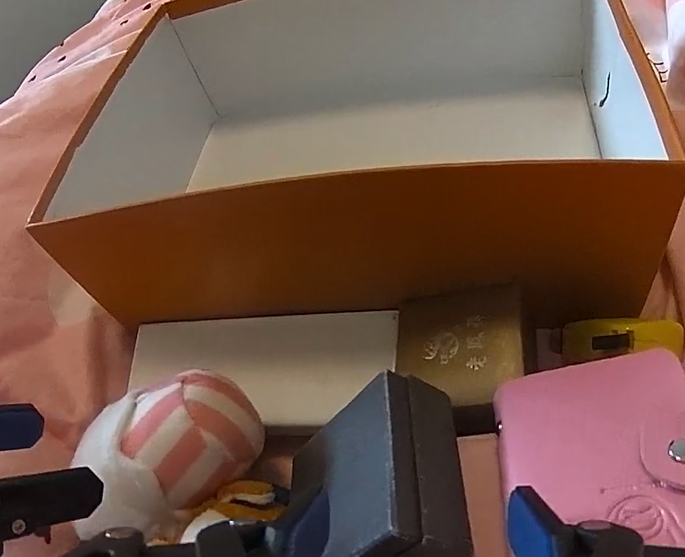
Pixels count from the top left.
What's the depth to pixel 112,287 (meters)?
0.287 meters
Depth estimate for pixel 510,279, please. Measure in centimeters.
24.3 centimeters
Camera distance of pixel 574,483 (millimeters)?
159 millimeters
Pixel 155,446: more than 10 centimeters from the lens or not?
yep
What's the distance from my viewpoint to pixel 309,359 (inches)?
10.8 inches
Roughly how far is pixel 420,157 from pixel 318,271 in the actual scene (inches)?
5.7 inches
